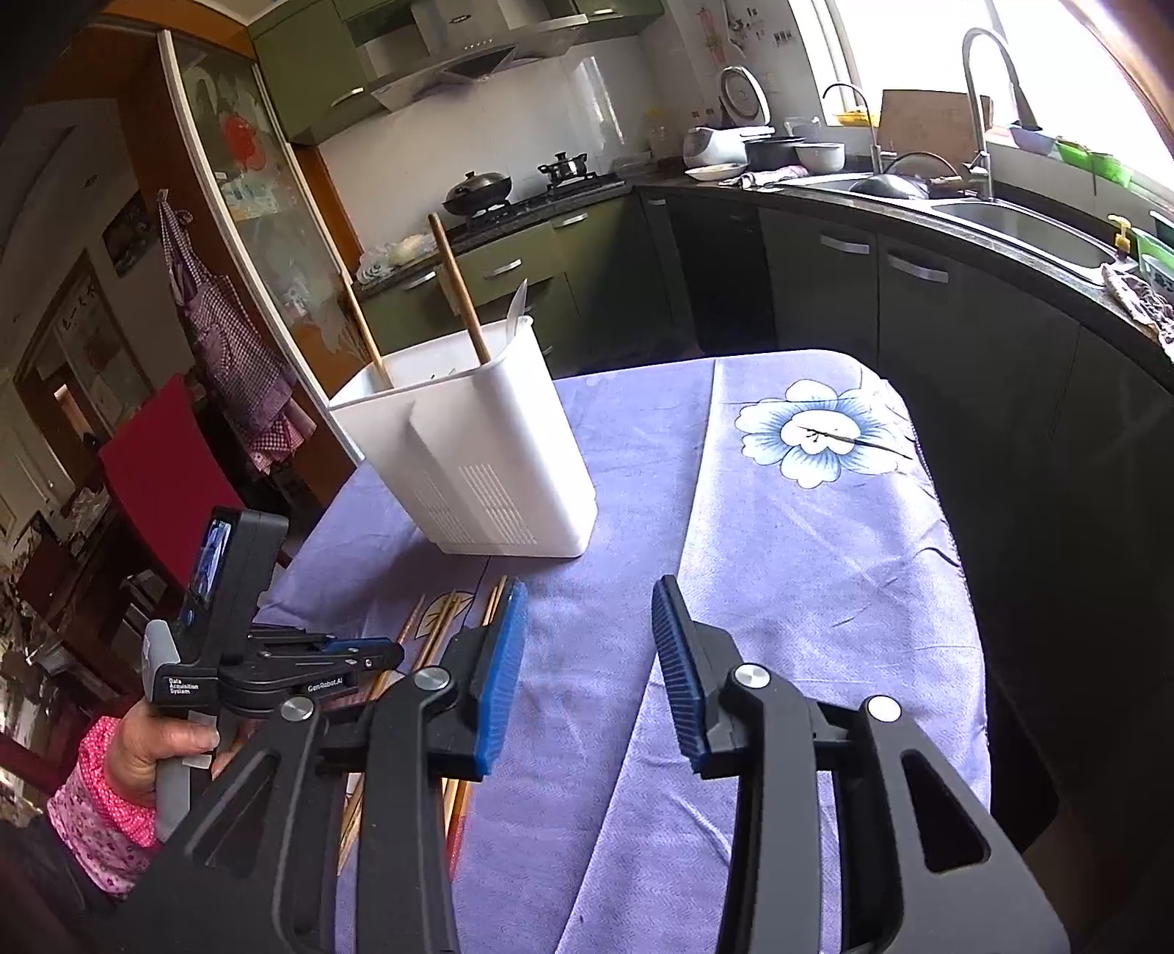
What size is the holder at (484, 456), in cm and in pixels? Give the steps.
Actual span: about 17.1 cm
Opposite edges: (425, 342), (540, 558)
Span in pixels = sqrt((540 - 425)^2 + (558 - 342)^2) = 245 px
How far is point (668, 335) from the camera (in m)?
1.982
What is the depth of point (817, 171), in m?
0.870
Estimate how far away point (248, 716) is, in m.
0.154
